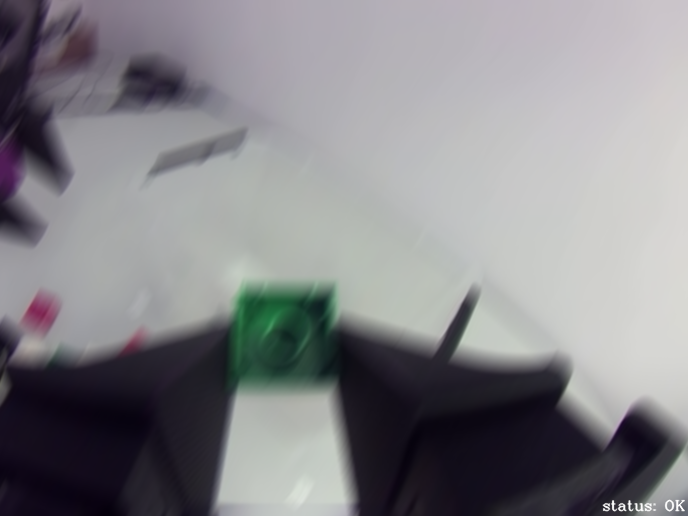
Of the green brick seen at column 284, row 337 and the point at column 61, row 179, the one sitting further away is the point at column 61, row 179.
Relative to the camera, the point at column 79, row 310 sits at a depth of 29 cm.
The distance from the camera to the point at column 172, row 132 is 63 cm.
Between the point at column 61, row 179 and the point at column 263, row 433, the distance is 33 cm.
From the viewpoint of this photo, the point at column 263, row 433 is 29 cm away.
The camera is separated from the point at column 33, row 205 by 35 cm.
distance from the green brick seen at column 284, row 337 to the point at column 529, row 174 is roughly 50 cm
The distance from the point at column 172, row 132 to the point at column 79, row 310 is 50 cm.
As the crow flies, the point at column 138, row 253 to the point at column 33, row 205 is 24 cm.
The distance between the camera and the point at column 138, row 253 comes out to 38 cm.
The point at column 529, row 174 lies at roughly 45 cm from the camera.
